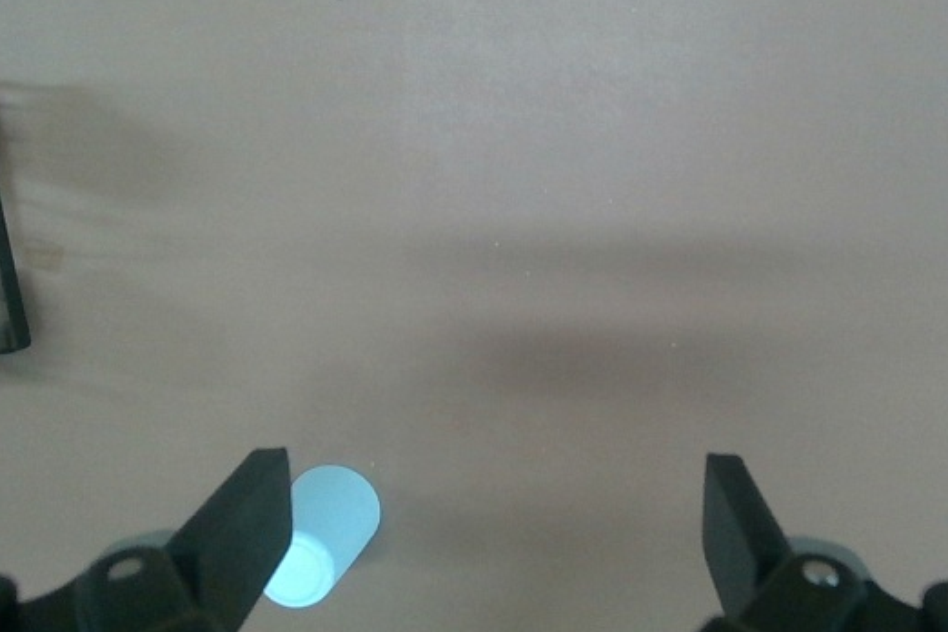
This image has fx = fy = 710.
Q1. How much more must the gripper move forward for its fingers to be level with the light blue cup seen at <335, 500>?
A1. 34.2 cm

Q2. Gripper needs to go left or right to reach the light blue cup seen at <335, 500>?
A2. left

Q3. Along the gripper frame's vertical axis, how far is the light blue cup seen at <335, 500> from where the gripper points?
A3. 19.6 cm down

